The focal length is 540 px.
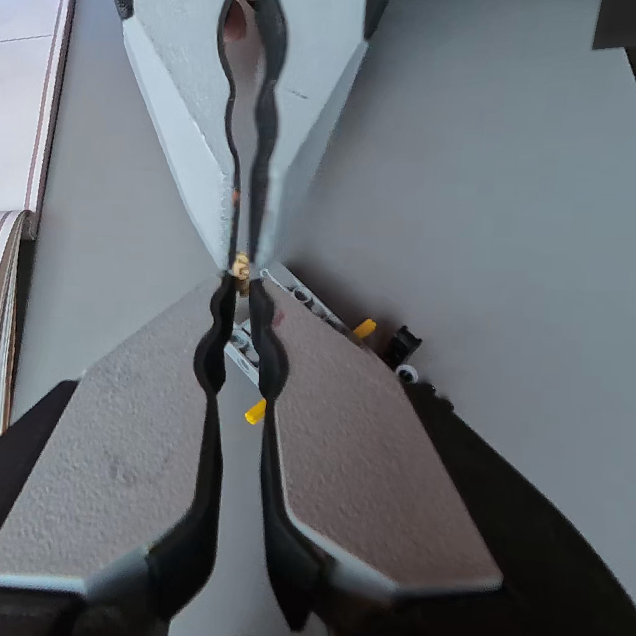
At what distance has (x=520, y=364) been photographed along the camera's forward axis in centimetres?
21.0

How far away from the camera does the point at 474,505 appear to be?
0.08 meters

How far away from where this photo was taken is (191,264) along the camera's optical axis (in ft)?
0.74

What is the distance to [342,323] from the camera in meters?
0.20

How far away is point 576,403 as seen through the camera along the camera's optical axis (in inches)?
8.01

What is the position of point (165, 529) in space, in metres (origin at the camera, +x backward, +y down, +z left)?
(-0.067, 0.027, 0.020)

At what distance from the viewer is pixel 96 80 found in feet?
0.92

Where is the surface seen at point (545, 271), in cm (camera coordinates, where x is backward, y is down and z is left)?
(-22.9, -1.8, -8.7)

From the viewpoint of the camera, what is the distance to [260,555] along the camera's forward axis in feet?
0.57

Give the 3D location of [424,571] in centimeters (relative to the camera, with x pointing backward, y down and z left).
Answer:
(-6.7, 3.1, -1.2)

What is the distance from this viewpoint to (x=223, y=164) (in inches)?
5.22

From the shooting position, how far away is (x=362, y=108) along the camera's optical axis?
0.27 m
